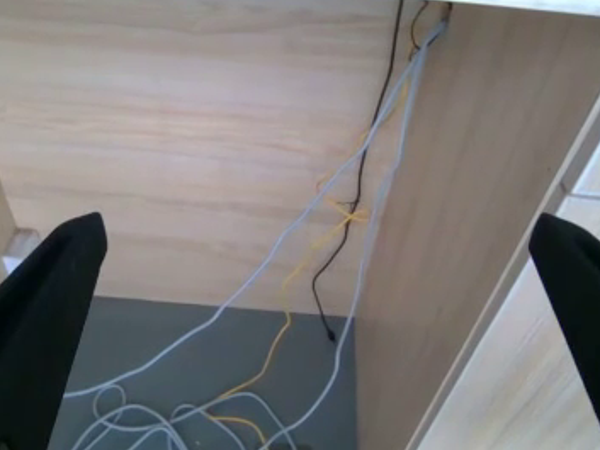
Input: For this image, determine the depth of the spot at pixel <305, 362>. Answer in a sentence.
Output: Seen from the camera, the spot at pixel <305, 362> lies at a depth of 1204 mm.
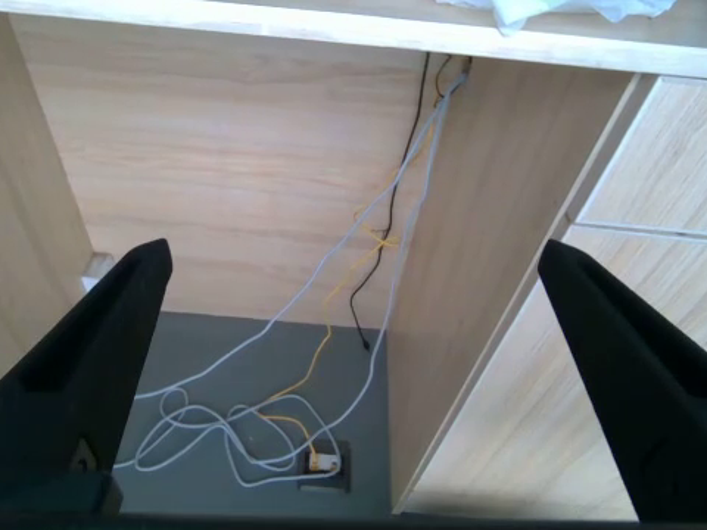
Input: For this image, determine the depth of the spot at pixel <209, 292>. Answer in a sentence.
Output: Seen from the camera, the spot at pixel <209, 292> lies at a depth of 1239 mm.
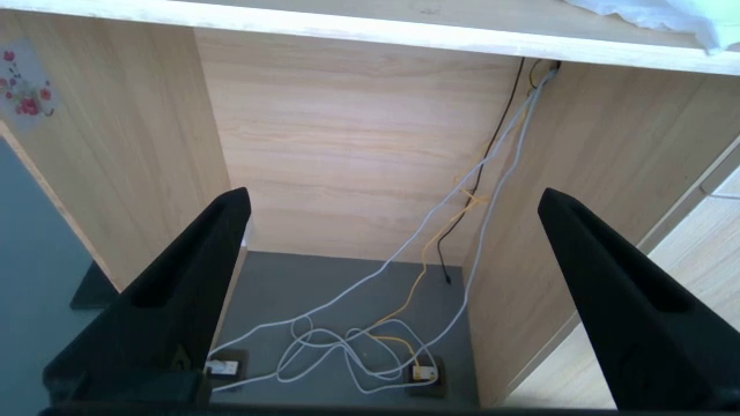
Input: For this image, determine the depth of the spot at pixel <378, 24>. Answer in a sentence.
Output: Seen from the camera, the spot at pixel <378, 24> lies at a depth of 307 mm.
